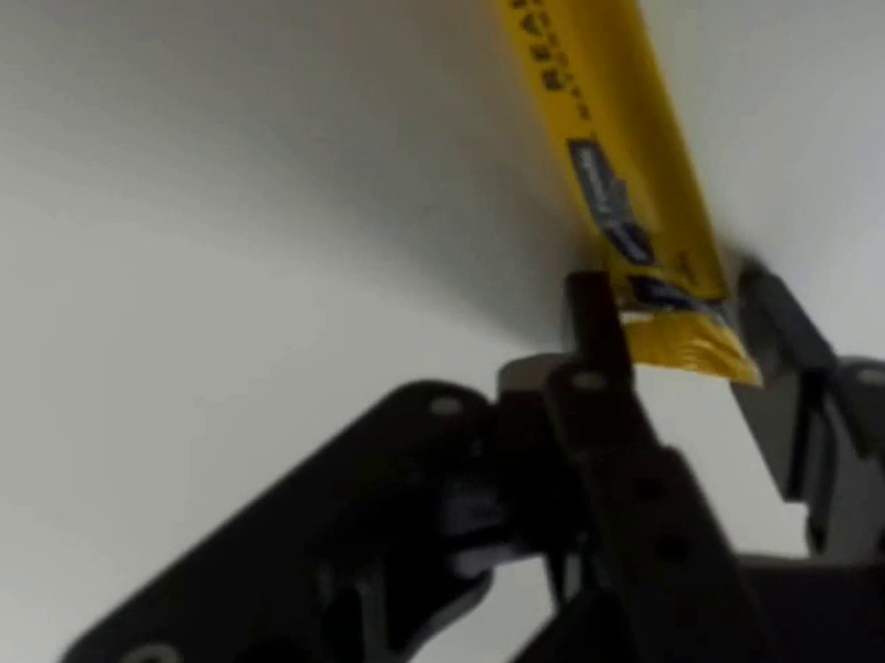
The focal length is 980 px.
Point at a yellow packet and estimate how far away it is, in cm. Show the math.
Location: (583, 46)
Endpoints: (529, 86), (651, 43)
Apparent size = sqrt((651 - 529)^2 + (86 - 43)^2) = 129 px
Actual size ≈ 1.9 cm
Depth = focal length * actual size / apparent size = 980 * 1.9 / 129 = 14.4 cm
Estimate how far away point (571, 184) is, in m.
0.152
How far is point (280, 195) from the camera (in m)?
0.167
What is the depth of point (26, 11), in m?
0.157
